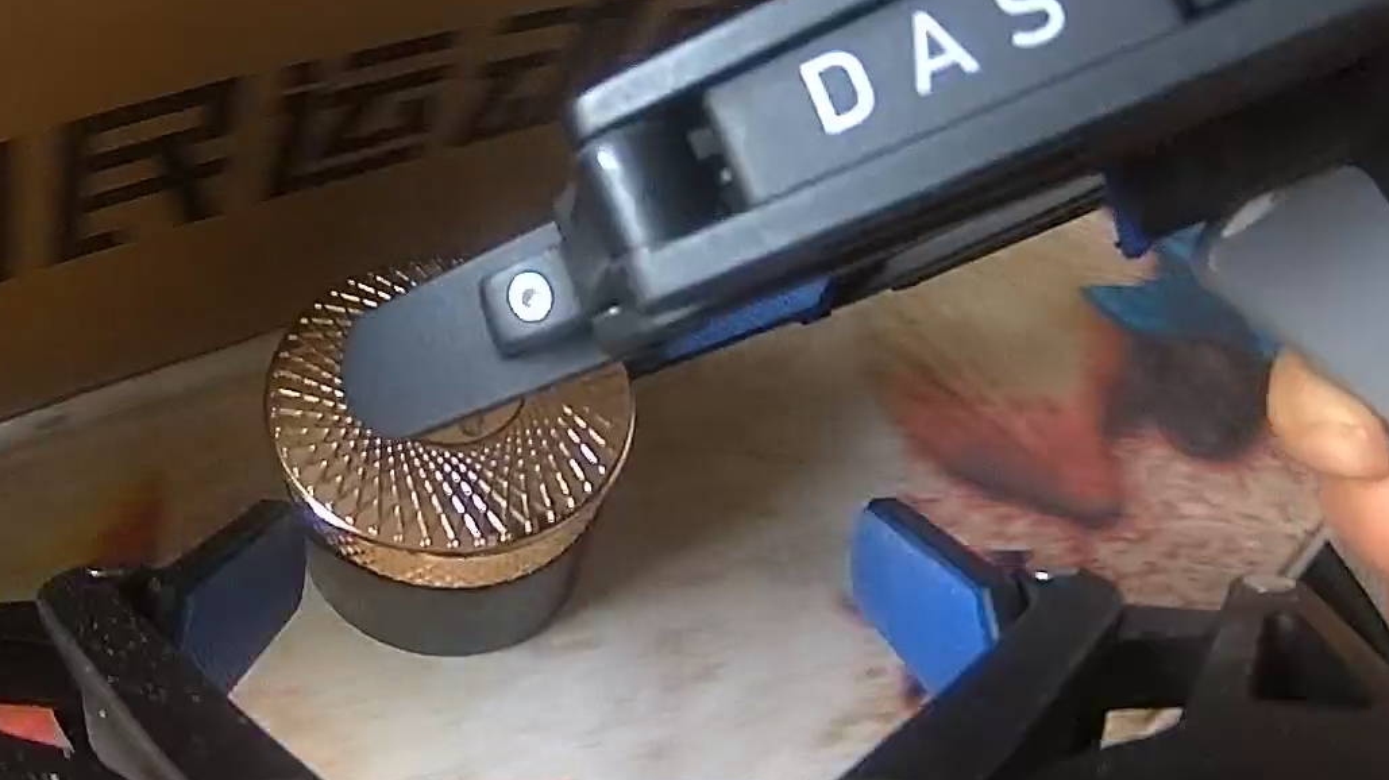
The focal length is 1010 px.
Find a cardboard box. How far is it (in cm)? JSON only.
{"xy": [58, 115], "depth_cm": 14.9}
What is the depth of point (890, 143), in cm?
7.3
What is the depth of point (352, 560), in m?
0.146
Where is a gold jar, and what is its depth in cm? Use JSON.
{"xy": [448, 536], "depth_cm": 13.7}
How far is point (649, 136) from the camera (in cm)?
8.3
